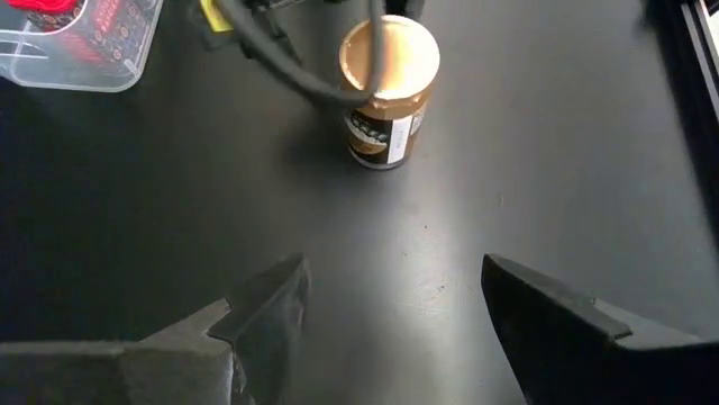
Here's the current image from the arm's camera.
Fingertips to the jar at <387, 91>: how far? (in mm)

Around 124 mm to the jar at <387, 91>.

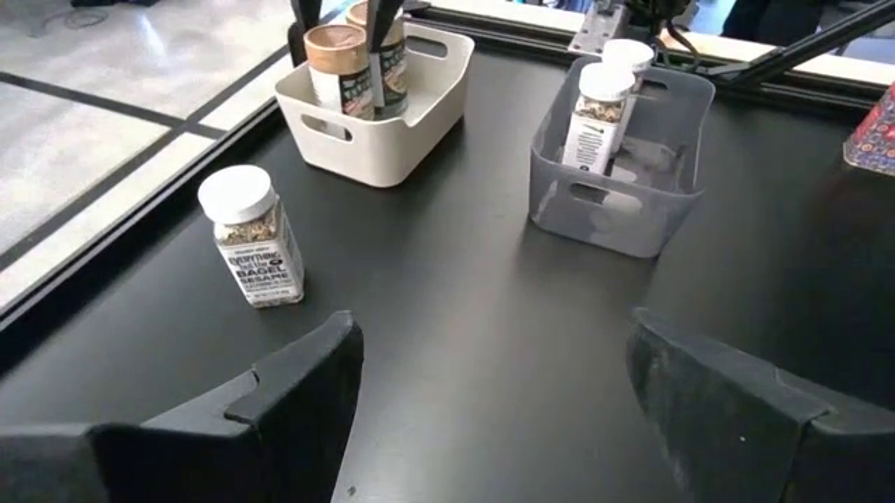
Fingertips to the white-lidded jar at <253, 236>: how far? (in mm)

Around 244 mm to the white-lidded jar at <253, 236>.

